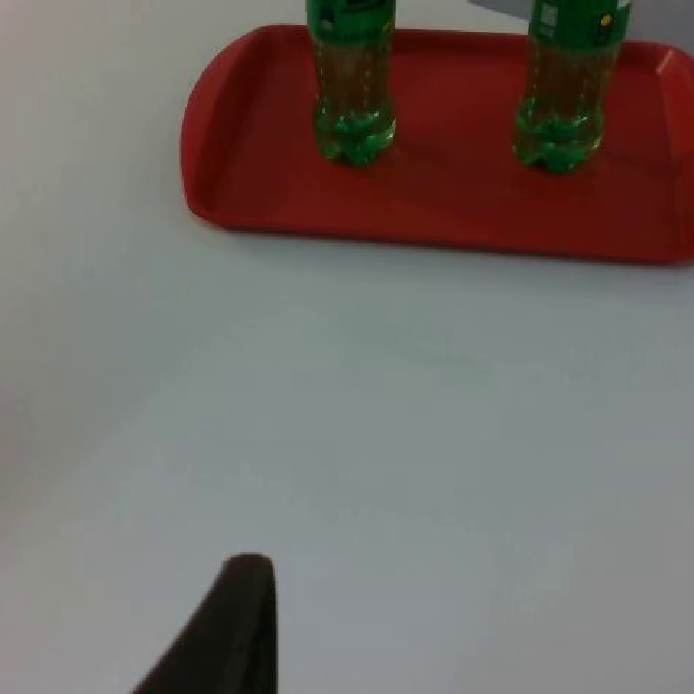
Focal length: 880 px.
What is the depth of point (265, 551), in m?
0.44
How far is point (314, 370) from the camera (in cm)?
51.9
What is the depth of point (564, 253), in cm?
56.5
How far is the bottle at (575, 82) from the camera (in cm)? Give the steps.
Actual size ~ 5.2 cm
Endpoints: (528, 74), (606, 88)
Apparent size = sqrt((606 - 528)**2 + (88 - 74)**2) = 79 px
Distance from the camera = focal length * actual size / apparent size = 880 * 5.2 / 79 = 57.9 cm
